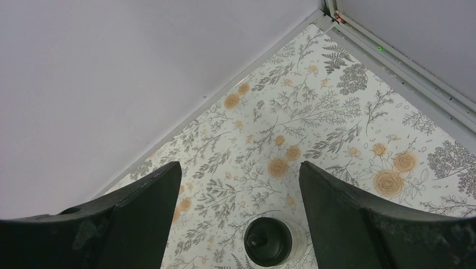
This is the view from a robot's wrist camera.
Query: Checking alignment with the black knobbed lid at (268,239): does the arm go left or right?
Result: right
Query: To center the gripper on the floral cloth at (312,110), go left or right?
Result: right
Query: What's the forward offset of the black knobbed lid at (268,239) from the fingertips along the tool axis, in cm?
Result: 1.8
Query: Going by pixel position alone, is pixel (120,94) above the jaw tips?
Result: yes
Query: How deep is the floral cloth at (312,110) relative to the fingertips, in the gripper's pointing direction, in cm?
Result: 26.0
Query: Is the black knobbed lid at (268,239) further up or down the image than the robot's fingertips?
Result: down
